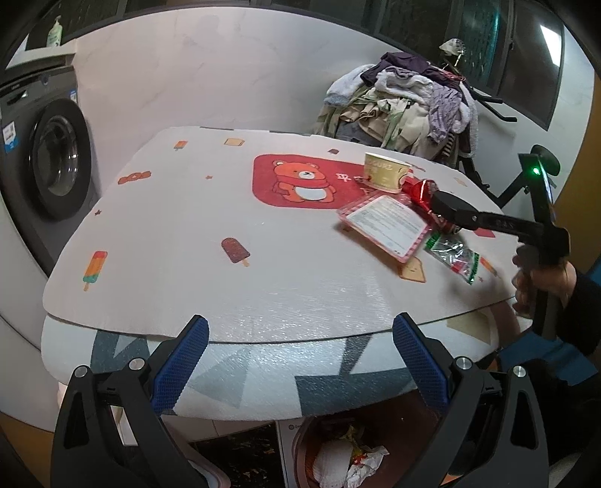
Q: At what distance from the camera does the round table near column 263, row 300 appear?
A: 197 millimetres
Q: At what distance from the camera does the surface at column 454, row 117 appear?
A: 700 millimetres
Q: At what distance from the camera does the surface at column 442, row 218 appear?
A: 296 millimetres
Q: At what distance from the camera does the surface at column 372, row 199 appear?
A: 332 millimetres
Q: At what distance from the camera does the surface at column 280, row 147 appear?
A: 452 millimetres
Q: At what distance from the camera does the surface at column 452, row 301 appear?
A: 230 millimetres
